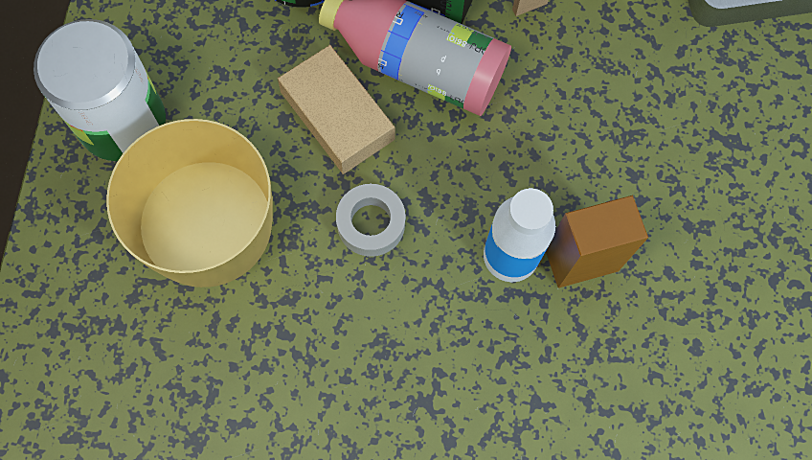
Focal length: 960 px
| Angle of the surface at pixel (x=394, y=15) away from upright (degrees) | 86 |
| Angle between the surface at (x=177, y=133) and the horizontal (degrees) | 86 |
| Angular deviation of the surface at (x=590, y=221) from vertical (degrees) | 90 |
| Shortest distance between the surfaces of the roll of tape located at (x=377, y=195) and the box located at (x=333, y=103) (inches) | 0.8 |
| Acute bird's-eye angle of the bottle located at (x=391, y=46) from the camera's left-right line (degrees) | 25 |
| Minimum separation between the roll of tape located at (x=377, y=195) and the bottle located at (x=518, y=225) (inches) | 2.6 |
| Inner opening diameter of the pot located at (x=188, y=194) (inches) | 4.7 |
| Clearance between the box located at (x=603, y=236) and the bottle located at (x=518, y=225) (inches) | 0.2 |
